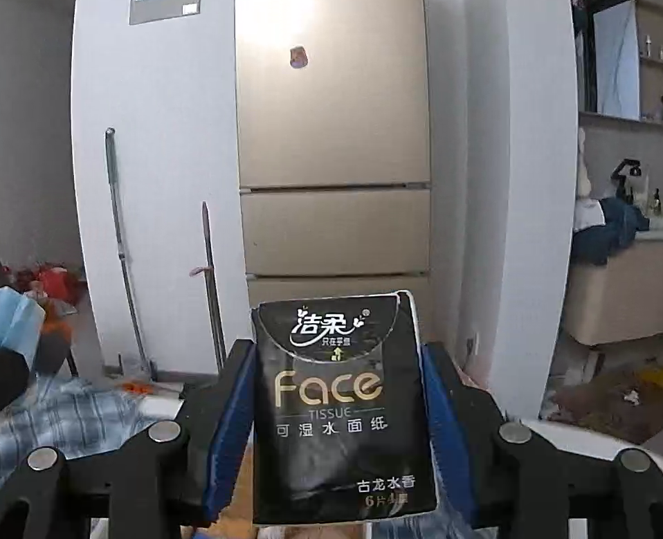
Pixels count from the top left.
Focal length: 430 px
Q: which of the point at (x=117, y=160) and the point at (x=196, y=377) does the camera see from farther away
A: point at (x=196, y=377)
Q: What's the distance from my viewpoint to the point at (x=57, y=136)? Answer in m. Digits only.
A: 2.9
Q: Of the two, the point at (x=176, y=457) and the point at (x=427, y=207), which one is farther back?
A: point at (x=427, y=207)
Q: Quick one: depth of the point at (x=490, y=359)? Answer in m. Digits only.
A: 1.4
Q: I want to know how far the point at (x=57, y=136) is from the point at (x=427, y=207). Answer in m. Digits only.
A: 3.3
